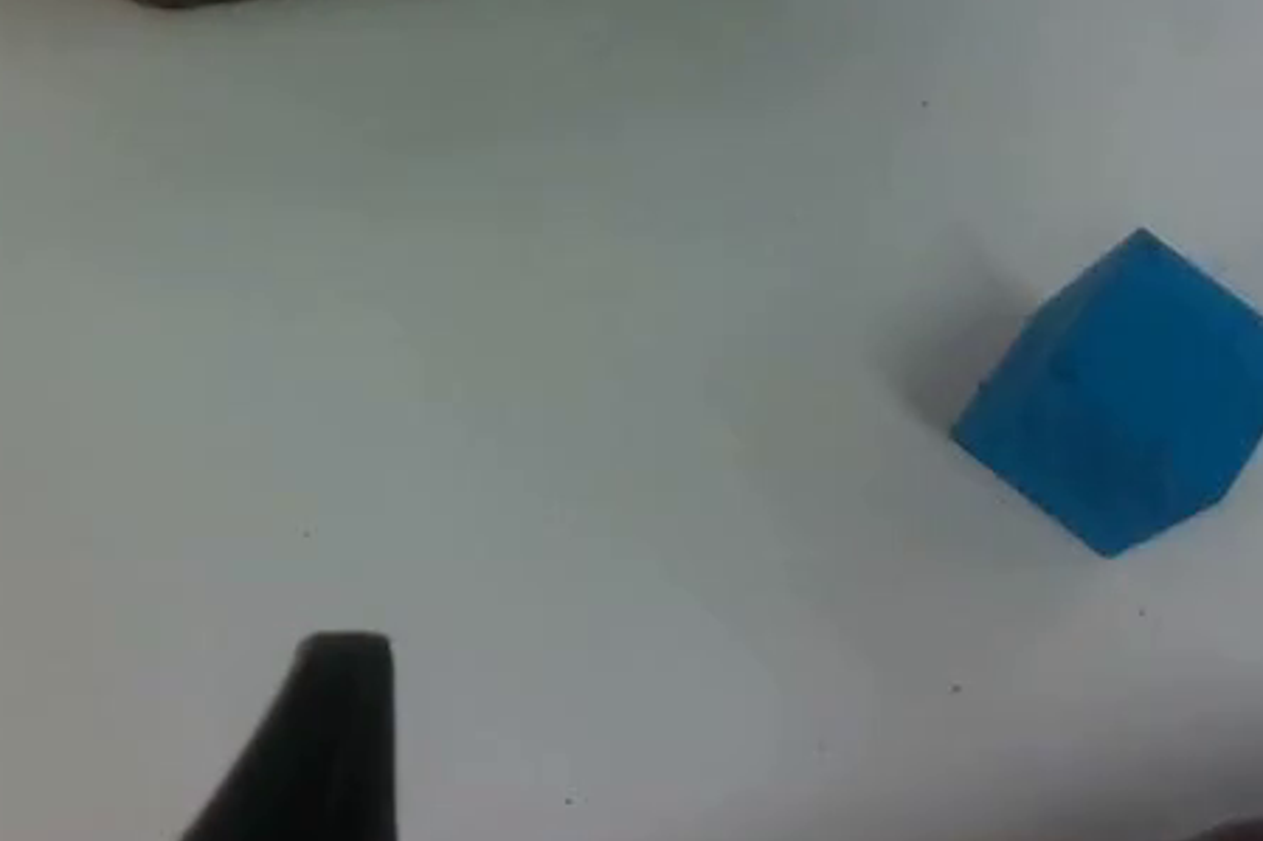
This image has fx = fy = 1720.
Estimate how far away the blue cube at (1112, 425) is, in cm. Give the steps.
Actual span ≈ 6.8 cm
Endpoints: (1047, 512), (1219, 283)
Span in the image = √((1219 − 1047)² + (512 − 283)²) = 286 px
Depth = focal length × actual span / span in the image = 1720 × 6.8 / 286 = 40.9 cm
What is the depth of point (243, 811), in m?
0.091
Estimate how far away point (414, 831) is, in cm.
37.1
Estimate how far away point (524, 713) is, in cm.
38.6
